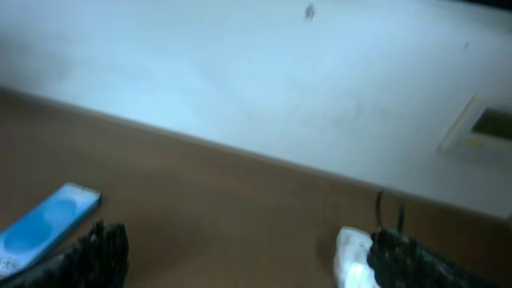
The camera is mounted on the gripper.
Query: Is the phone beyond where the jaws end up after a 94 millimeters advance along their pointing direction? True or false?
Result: true
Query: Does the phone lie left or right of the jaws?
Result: left
